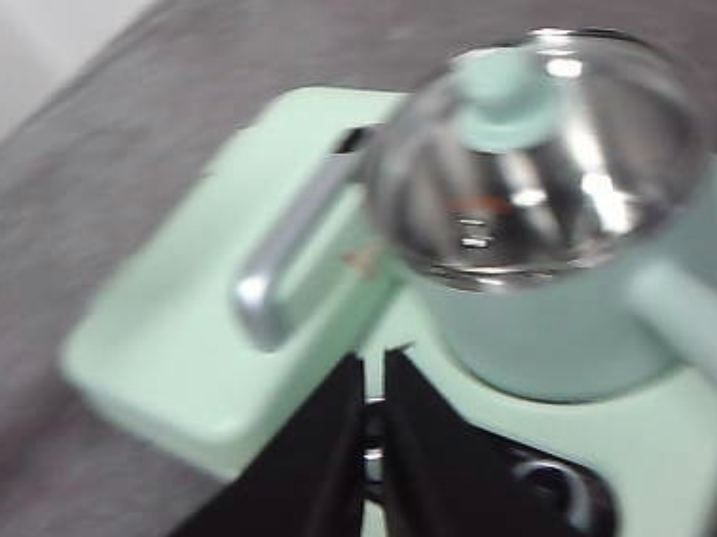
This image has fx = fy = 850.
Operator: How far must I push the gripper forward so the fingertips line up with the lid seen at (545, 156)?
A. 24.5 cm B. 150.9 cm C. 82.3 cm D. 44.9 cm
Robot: A
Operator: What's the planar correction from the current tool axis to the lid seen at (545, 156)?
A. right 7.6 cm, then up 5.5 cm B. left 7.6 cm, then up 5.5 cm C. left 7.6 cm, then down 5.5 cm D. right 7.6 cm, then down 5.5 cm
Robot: D
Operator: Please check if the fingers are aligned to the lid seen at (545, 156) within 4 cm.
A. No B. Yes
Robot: A
